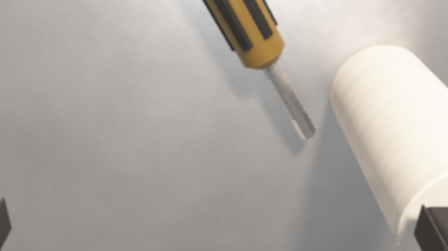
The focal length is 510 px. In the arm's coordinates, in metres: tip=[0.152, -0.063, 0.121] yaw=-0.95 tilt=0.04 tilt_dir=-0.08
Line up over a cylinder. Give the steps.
Cylinder: at (432, 154)
Spot straight below the gripper: (210, 76)
Gap right in the image ~ 0.053 m
Gap up in the image ~ 0.010 m, after correcting for the viewing angle (in raw pixels, the point is below the landing spot)
Image right, in the arm's axes = (cos(yaw), sin(yaw)) = (cos(-0.95), sin(-0.95)) = (0.582, -0.813)
Image up, in the arm's axes = (-sin(yaw), cos(yaw)) = (0.813, 0.582)
Move = gap right * image right + gap up * image up = 0.053 * (0.582, -0.813) + 0.010 * (0.813, 0.582) = (0.039, -0.037) m
Target = tip + move = (0.152, -0.063) + (0.039, -0.037) = (0.191, -0.100) m
Distance to move = sqrt(0.039**2 + (-0.037)**2) = 0.054 m
Already lined up (within 0.02 m)? 0.054 >= 0.02, so no
